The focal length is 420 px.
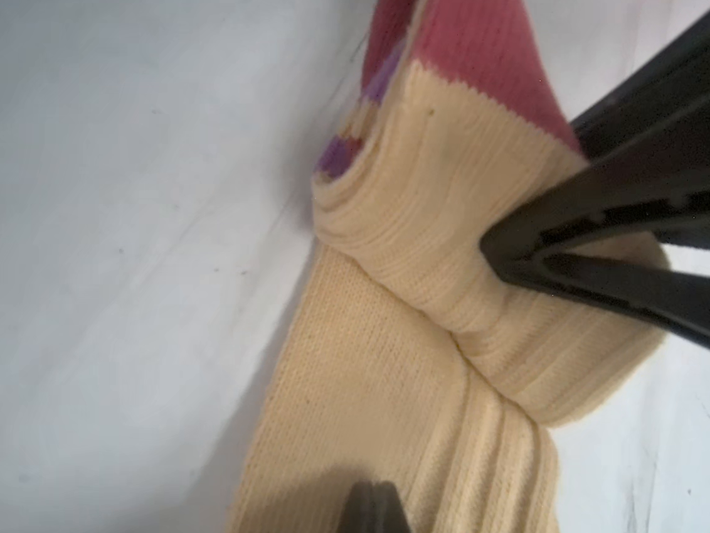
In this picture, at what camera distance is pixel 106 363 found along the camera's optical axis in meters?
0.087

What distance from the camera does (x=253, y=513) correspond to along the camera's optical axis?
0.087 metres

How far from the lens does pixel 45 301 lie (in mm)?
86

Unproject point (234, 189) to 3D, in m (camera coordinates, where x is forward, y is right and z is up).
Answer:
(0.105, -0.029, 0.018)

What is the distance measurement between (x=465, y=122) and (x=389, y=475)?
0.248 feet

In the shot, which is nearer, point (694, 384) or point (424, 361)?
point (424, 361)

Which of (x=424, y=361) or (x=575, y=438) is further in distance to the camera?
(x=575, y=438)

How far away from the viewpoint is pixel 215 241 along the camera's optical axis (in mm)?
101

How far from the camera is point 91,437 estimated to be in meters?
0.084

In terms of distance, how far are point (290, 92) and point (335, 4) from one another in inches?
1.40

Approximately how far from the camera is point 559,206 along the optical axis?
7.9cm

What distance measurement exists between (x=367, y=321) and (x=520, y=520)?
64mm

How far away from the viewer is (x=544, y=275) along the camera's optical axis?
9.1cm

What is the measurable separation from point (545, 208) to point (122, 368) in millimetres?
90

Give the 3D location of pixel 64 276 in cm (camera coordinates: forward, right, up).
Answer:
(8.8, -5.8, -0.2)

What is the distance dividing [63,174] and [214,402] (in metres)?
0.055

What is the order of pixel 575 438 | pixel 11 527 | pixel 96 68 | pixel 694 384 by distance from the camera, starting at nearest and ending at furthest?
pixel 11 527
pixel 96 68
pixel 575 438
pixel 694 384

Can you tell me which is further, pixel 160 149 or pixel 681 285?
pixel 160 149

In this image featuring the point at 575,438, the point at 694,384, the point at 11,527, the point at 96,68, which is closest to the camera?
the point at 11,527

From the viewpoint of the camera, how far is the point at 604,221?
7.4 cm

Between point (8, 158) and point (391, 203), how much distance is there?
0.256 feet

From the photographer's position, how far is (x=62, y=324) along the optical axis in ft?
0.282

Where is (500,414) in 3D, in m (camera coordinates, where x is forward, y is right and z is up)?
(0.113, 0.040, -0.038)
